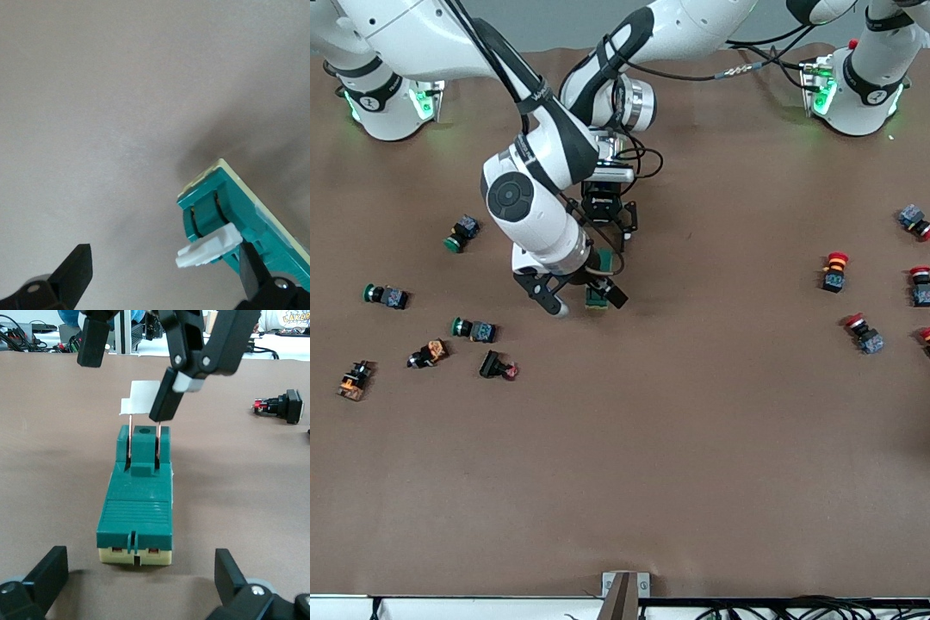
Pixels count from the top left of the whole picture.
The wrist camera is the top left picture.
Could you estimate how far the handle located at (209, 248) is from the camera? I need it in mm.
146 millimetres
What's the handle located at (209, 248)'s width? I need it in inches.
0.6 inches
